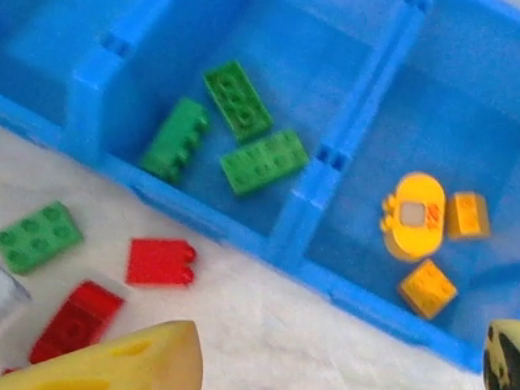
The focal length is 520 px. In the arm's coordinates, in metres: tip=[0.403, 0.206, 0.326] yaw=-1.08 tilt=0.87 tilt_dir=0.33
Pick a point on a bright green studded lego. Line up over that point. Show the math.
Bright green studded lego: pixel (30, 242)
Going straight down, the gripper lands at: (266, 365)
Gap right in the image ~ -0.169 m
Gap up in the image ~ 0.081 m
Image right, in the arm's axes = (cos(yaw), sin(yaw)) = (cos(-1.08), sin(-1.08)) = (0.471, -0.882)
Image up, in the arm's axes = (-sin(yaw), cos(yaw)) = (0.882, 0.471)
Move = gap right * image right + gap up * image up = -0.169 * (0.471, -0.882) + 0.081 * (0.882, 0.471) = (-0.008, 0.187) m
Goal = tip + move = (0.403, 0.206) + (-0.008, 0.187) = (0.395, 0.393) m
Length of the move = sqrt((-0.008)**2 + 0.187**2) = 0.187 m
Lined up before moving (within 0.02 m)? 0.187 >= 0.02, so no
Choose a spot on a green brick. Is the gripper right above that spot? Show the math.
Green brick: pixel (231, 89)
Going straight down, the gripper lands at: (266, 365)
Gap right in the image ~ -0.037 m
Gap up in the image ~ 0.206 m
Image right, in the arm's axes = (cos(yaw), sin(yaw)) = (cos(-1.08), sin(-1.08)) = (0.471, -0.882)
Image up, in the arm's axes = (-sin(yaw), cos(yaw)) = (0.882, 0.471)
Move = gap right * image right + gap up * image up = -0.037 * (0.471, -0.882) + 0.206 * (0.882, 0.471) = (0.164, 0.130) m
Goal = tip + move = (0.403, 0.206) + (0.164, 0.130) = (0.567, 0.336) m
Length of the move = sqrt(0.164**2 + 0.130**2) = 0.209 m
Lined up (within 0.02 m)? 0.209 >= 0.02, so no
